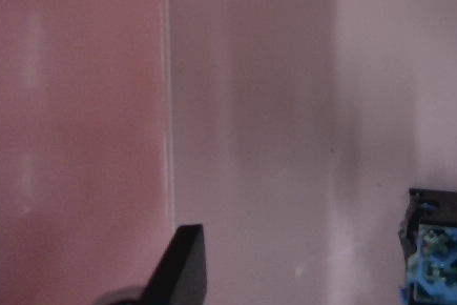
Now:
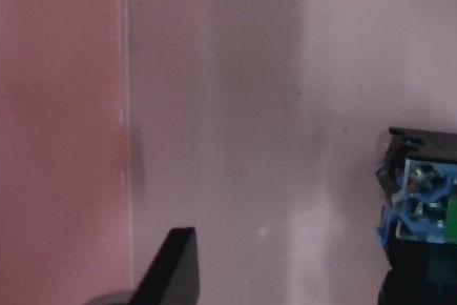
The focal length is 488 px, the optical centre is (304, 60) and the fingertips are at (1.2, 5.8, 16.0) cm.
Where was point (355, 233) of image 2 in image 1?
[380, 289]
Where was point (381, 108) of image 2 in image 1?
[405, 167]
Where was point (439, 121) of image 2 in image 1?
out of view
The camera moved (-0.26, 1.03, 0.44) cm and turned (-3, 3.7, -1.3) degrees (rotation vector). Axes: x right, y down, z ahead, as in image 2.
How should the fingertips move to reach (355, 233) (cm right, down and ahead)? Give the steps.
Match in image 1: (380, 289)
Lens distortion: small
Corrected for the turn = (380, 289) rotated by (3, -3.7, 1.3) degrees = (342, 258)
Shift in y = 258 - 233 = 25 px
Pixels from centre = 258 - 60 = 198 px
Depth = (focal length · move down - pixels from centre · move ahead) / shift = (488 · 1.03 - 198 · 0.44) / 25 = (502.64 - 87.12) / 25 = 415.52 / 25 = 16.6 cm
Right of the camera = (x - centre x) · depth / focal length = (355 - 304) · 16.6 / 488 = 1.7 cm
Down from the camera = (y - centre y) · depth / focal length = (233 - 60) · 16.6 / 488 = 5.9 cm
Offset = (right, down, depth) - fingertips = (1.7, 5.9, 16.6) - (1.2, 5.8, 16.0) = (0.5, 0.1, 0.6) cm
Would the fingertips close on that exact spot? maybe
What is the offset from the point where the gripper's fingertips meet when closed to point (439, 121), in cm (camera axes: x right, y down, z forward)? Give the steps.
Match in image 1: out of view, so can't triangulate
Estimated depth ≈ 16.3 cm
Right of the camera = (x - centre x) · depth / focal length = (439 - 304) · 16.3 / 488 = 4.5 cm
Down from the camera = (y - centre y) · depth / focal length = (121 - 60) · 16.3 / 488 = 2.0 cm
Offset = (right, down, depth) - fingertips = (4.5, 2.0, 16.3) - (1.2, 5.8, 16.0) = (3.3, -3.8, 0.3) cm
Would the fingertips close on that exact spot? no
